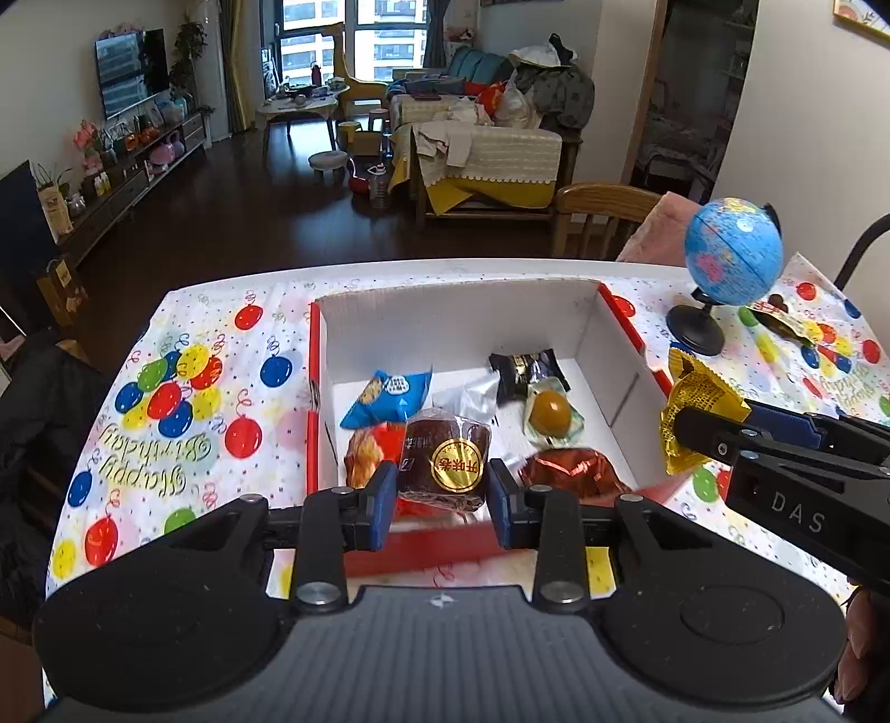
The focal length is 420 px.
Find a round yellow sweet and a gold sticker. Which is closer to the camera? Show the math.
Round yellow sweet: at (551, 415), depth ≈ 38.4 cm
Gold sticker: at (448, 465), depth ≈ 14.9 cm
Compare the depths: 14.9 < 38.4
Closer: gold sticker
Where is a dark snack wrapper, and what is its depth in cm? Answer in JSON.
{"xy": [785, 326], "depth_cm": 53.2}
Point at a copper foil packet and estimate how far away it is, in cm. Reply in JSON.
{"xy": [573, 470], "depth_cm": 30.2}
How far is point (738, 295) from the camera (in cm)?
41.2
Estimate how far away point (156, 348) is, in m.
0.45
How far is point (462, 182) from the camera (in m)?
1.91
